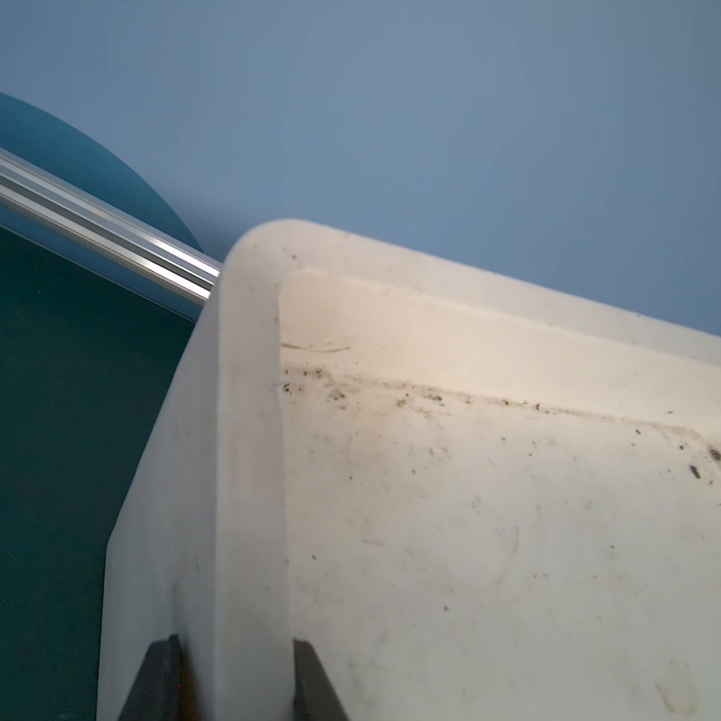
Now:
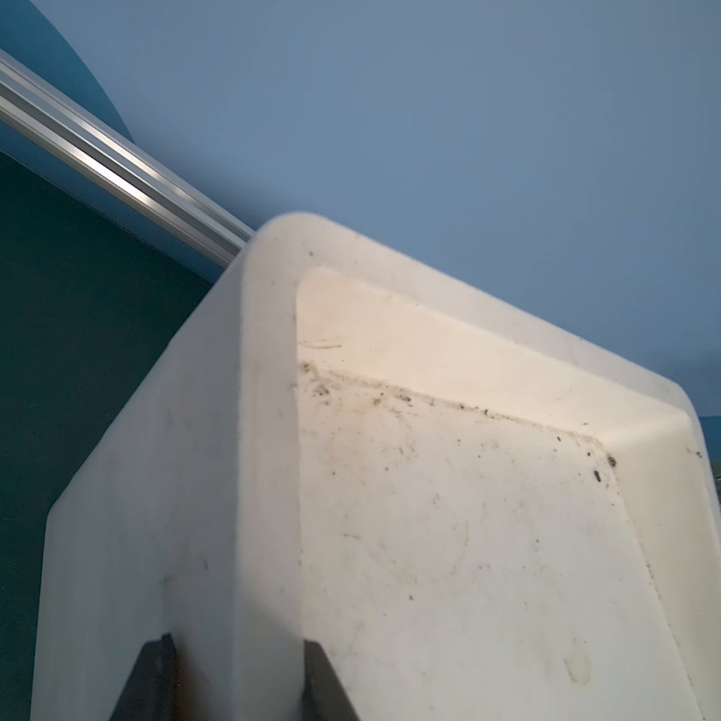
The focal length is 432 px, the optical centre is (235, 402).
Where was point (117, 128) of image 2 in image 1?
[181, 238]
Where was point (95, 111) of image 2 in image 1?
[160, 226]
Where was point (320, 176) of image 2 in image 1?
hidden
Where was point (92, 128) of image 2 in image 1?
[163, 242]
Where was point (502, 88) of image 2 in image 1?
[550, 154]
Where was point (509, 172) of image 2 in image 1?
[573, 228]
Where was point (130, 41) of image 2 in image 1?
[192, 170]
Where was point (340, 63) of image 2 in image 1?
[382, 158]
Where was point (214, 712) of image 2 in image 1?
on the gripper
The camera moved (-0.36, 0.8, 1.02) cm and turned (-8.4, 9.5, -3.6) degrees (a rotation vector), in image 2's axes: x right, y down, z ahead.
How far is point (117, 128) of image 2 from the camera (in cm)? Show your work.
In image 1: (181, 238)
Lens distortion: small, but non-square pixels can throw off triangulation
Estimated depth ~ 37.2 cm
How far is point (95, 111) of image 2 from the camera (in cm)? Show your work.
In image 1: (160, 226)
Lens distortion: small, but non-square pixels can throw off triangulation
Estimated depth ~ 36.4 cm
